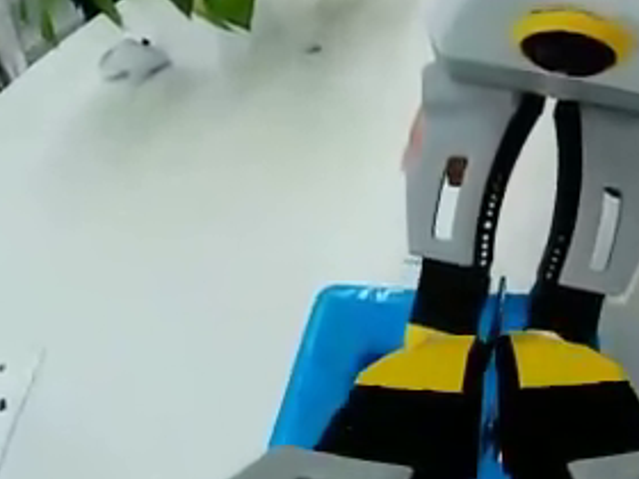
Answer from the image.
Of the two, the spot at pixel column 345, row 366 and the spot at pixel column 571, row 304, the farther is the spot at pixel column 345, row 366.
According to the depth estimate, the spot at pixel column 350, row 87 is 45.5 cm from the camera.
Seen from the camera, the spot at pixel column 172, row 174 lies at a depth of 42.8 cm.
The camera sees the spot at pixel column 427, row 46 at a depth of 47.7 cm.
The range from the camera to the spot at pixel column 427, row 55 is 46.2 cm.
